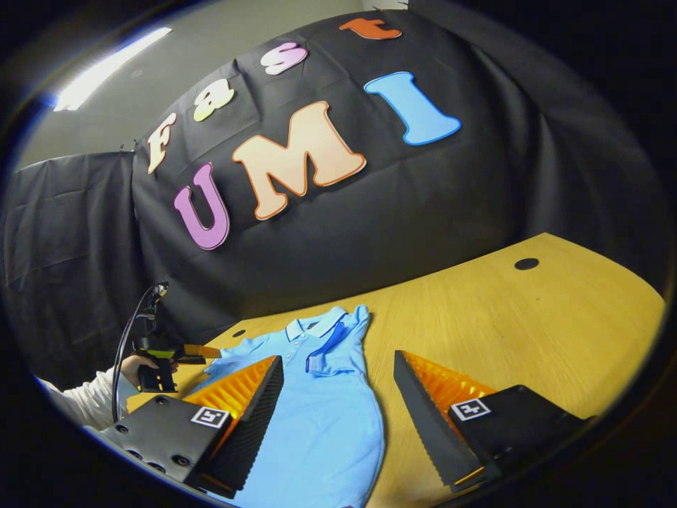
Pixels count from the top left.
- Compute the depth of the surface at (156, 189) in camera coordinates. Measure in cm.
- 75.9 cm
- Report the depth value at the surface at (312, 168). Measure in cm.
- 60.4 cm
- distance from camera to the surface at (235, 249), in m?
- 0.721 m
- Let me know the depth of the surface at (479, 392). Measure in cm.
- 7.3 cm
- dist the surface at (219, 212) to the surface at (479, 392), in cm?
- 81.6 cm
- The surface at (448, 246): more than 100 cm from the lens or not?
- No
